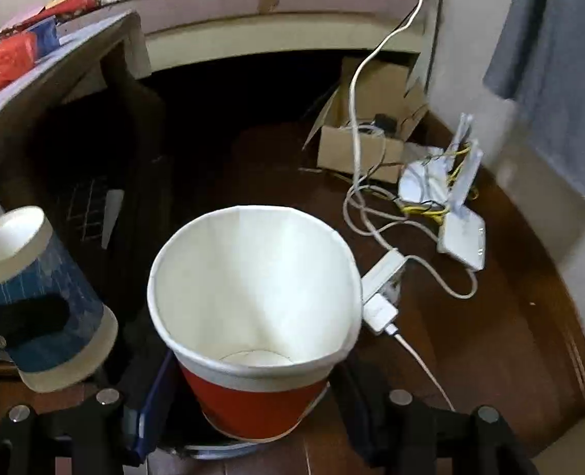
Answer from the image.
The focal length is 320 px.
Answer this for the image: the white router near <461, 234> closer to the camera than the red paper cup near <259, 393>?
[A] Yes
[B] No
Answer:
B
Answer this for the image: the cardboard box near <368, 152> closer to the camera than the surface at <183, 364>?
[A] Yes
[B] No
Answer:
B
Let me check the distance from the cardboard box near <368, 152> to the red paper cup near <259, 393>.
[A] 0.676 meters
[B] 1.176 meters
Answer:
A
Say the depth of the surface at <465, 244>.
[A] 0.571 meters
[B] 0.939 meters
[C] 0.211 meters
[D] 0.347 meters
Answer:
A
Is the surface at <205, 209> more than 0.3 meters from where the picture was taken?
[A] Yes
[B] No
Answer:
A
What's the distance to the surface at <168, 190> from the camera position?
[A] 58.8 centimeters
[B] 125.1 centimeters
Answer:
A
